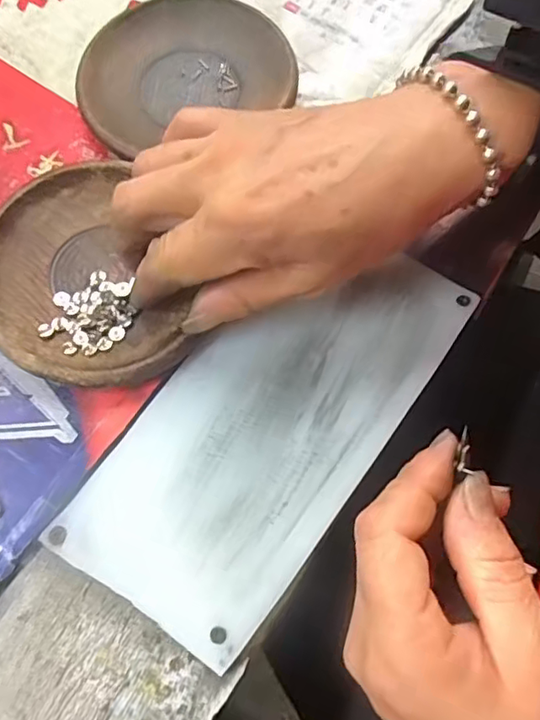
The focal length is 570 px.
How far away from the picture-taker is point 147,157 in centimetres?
22.8

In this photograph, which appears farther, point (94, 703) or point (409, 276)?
point (409, 276)

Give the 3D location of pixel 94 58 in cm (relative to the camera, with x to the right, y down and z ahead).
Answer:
(-9.3, -16.0, 30.3)

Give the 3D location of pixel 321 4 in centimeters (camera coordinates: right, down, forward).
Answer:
(3.1, -21.0, 33.7)

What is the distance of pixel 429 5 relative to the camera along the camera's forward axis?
13.23 inches

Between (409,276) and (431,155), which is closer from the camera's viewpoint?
(431,155)

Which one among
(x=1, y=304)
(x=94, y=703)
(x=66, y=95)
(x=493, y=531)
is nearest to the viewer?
(x=493, y=531)

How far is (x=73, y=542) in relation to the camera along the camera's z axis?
23.3cm

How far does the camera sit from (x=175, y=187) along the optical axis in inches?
8.34

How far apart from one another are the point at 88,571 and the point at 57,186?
0.18m

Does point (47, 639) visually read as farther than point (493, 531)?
Yes

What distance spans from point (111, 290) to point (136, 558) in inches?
4.74

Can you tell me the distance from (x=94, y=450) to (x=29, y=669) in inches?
3.44

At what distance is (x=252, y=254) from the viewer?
201mm

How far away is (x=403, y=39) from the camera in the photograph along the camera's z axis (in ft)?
1.08

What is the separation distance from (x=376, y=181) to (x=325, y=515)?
13.4cm

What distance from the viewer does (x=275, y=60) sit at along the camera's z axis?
305 millimetres

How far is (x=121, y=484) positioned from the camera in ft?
0.79

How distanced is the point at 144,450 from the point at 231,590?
0.221 feet

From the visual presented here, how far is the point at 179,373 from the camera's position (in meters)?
0.25

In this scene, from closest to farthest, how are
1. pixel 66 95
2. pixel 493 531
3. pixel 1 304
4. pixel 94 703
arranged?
pixel 493 531 < pixel 94 703 < pixel 1 304 < pixel 66 95

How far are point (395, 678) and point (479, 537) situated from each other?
0.165ft

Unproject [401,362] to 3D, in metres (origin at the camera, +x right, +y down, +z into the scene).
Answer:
(0.060, 0.001, 0.260)
